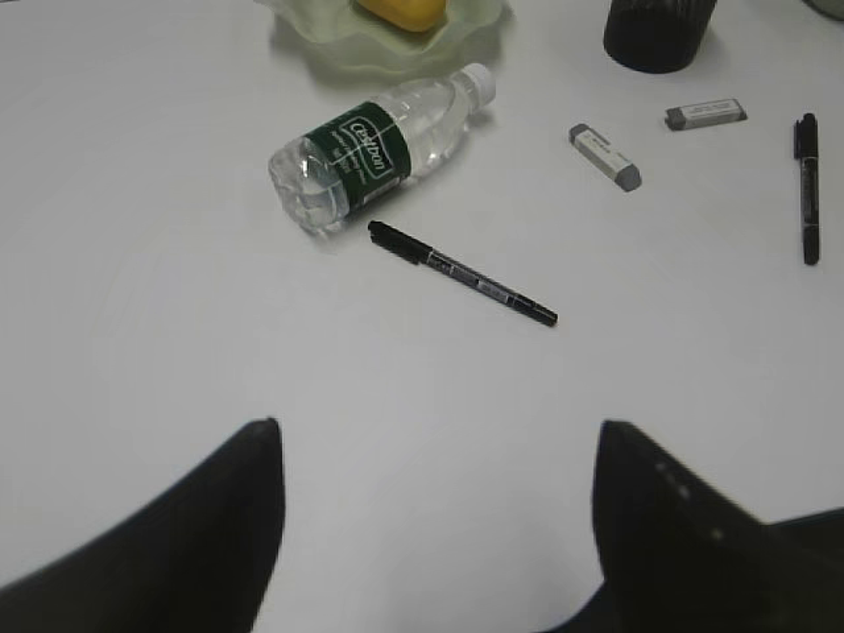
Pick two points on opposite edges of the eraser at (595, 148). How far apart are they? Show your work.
Physical size ≈ 6.5 cm
Edge pixels: (573, 128), (638, 186)
Apparent size = √((638 − 573)² + (186 − 128)²) = 87 px
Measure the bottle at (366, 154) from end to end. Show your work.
Physical size ≈ 17.5 cm
Edge pixels: (281, 200), (494, 87)
Apparent size = √((494 − 281)² + (200 − 87)²) = 241 px
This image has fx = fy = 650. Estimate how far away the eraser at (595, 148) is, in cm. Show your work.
Depth = focal length × physical size ÷ apparent size = 650 × 6.5 ÷ 87 = 48.6 cm
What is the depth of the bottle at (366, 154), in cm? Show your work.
Depth = focal length × physical size ÷ apparent size = 650 × 17.5 ÷ 241 = 47.2 cm
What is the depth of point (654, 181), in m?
0.468
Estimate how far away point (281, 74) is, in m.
0.537
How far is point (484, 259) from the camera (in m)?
0.431
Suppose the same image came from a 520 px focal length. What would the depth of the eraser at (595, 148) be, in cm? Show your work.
Depth = focal length × physical size ÷ apparent size = 520 × 6.5 ÷ 87 = 38.9 cm
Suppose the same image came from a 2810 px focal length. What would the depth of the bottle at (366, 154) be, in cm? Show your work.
Depth = focal length × physical size ÷ apparent size = 2810 × 17.5 ÷ 241 = 204.0 cm
